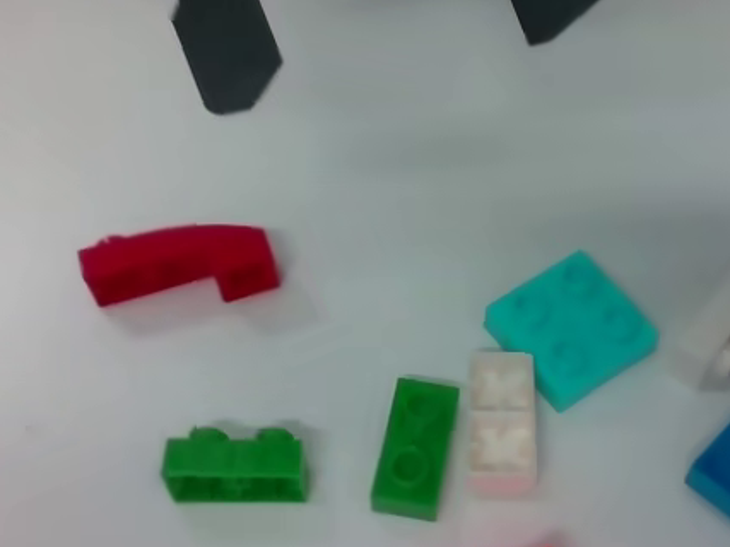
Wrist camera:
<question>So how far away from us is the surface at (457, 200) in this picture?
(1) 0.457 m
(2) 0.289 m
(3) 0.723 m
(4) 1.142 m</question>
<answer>2</answer>
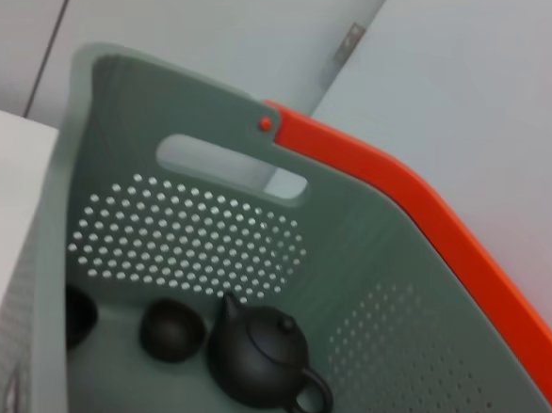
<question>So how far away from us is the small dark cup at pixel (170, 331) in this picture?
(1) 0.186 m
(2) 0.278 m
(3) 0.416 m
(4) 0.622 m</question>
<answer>3</answer>
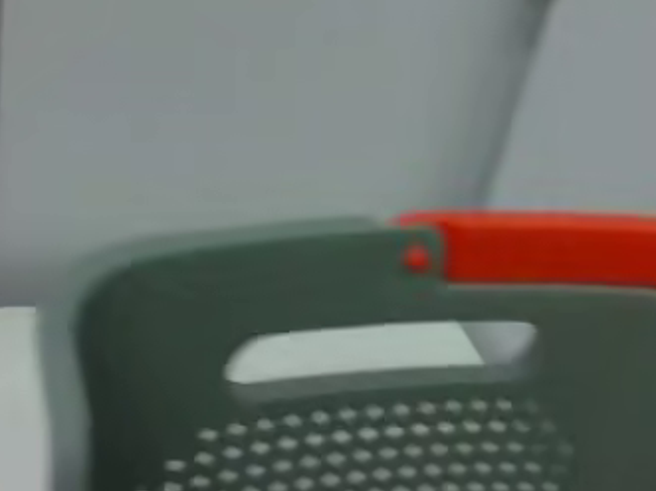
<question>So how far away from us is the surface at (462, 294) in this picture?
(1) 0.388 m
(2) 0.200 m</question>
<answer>1</answer>
